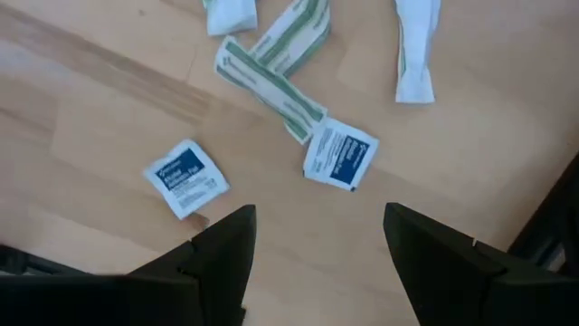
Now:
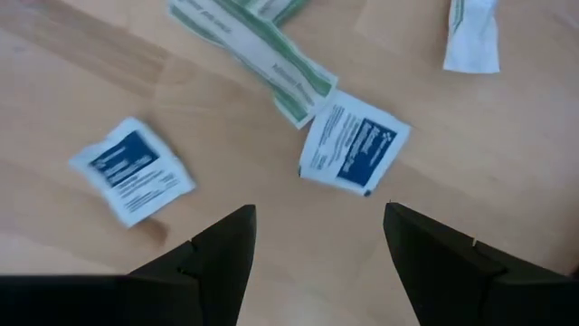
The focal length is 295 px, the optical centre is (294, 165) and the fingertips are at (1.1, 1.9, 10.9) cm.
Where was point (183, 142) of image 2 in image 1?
[221, 156]
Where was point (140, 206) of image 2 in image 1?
[189, 204]
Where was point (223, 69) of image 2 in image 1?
[249, 106]
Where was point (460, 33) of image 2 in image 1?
[406, 77]
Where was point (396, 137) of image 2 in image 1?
[369, 147]
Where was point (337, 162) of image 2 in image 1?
[330, 167]
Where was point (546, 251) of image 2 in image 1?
[493, 232]
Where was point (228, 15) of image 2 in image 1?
[254, 72]
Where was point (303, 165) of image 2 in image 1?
[306, 169]
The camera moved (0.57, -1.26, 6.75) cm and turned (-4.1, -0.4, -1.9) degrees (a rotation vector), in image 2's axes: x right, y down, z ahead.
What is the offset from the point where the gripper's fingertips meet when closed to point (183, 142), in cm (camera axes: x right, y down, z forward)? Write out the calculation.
In image 1: (221, 156)
Lens distortion: small
With the camera's turn undone = (221, 156) rotated by (4.1, 0.4, 1.9) degrees = (224, 132)
Shift in x = 224 - 183 = 41 px
Pixels from centre = 224 - 294 = -70 px
Depth = (focal length × move right - pixels from centre × move ahead) / shift = (295 × 0.57 - (-70) × 6.75) / 41 = (168.15 - (-472.5)) / 41 = 640.65 / 41 = 15.6 cm
Right of the camera = (x - centre x) × depth / focal length = (183 - 294) × 15.6 / 295 = -5.9 cm
Down from the camera = (y - centre y) × depth / focal length = (142 - 165) × 15.6 / 295 = -1.2 cm
Offset = (right, down, depth) - fingertips = (-5.9, -1.2, 15.6) - (1.1, 1.9, 10.9) = (-7.0, -3.1, 4.7) cm
If I closed now, would that point be between the fingertips? no
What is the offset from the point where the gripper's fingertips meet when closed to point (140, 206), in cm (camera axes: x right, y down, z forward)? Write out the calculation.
In image 1: (189, 204)
Lens distortion: small
With the camera's turn undone = (189, 204) rotated by (4.1, 0.4, 1.9) degrees = (191, 179)
Shift in x = 191 - 140 = 51 px
Pixels from centre = 191 - 294 = -103 px
Depth = (focal length × move right - pixels from centre × move ahead) / shift = (295 × 0.57 - (-103) × 6.75) / 51 = (168.15 - (-695.25)) / 51 = 863.4 / 51 = 16.9 cm
Right of the camera = (x - centre x) × depth / focal length = (140 - 294) × 16.9 / 295 = -8.8 cm
Down from the camera = (y - centre y) × depth / focal length = (206 - 165) × 16.9 / 295 = 2.3 cm
Offset = (right, down, depth) - fingertips = (-8.8, 2.3, 16.9) - (1.1, 1.9, 10.9) = (-9.9, 0.4, 6.0) cm
If I closed now, would that point be between the fingertips? no
